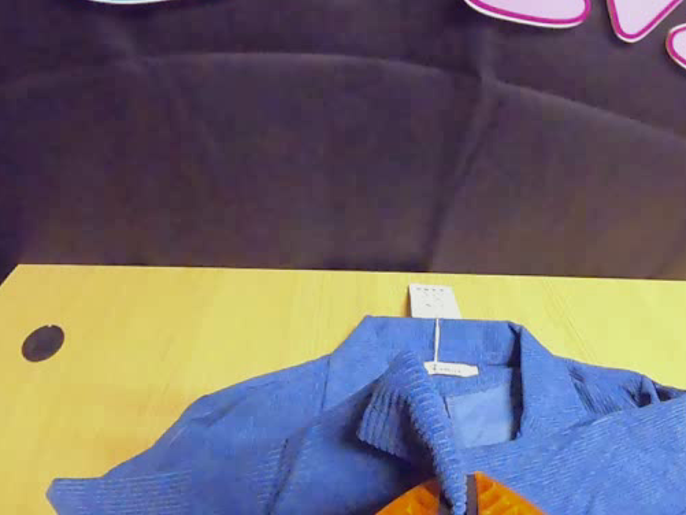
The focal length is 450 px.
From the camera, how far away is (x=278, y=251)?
0.501 metres

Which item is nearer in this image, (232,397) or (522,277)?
(232,397)

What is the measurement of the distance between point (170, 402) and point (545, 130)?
453mm

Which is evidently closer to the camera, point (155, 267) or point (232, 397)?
point (232, 397)

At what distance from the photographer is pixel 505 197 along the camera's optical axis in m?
0.429

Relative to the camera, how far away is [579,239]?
0.454 meters

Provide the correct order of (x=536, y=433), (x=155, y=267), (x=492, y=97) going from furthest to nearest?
(x=155, y=267), (x=492, y=97), (x=536, y=433)

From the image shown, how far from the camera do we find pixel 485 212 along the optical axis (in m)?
0.444

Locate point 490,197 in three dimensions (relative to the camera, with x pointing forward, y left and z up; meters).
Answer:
(0.431, -0.150, 0.072)

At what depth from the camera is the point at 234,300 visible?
0.485 m

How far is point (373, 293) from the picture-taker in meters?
0.486

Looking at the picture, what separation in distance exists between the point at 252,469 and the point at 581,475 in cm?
22.6

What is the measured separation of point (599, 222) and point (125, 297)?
57.1 centimetres

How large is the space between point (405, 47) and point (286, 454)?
0.371m

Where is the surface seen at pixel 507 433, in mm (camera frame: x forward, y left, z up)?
(303, -125, -159)

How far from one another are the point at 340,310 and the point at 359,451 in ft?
0.738

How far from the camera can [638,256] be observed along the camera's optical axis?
46.6 cm

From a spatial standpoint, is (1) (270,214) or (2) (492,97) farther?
(1) (270,214)

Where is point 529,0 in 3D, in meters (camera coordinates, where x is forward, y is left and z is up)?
(0.291, -0.138, 0.257)

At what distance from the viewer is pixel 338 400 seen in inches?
12.70

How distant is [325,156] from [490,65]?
0.182 meters

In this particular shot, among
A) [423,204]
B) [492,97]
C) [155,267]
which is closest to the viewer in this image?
[492,97]

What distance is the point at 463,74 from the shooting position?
349 mm
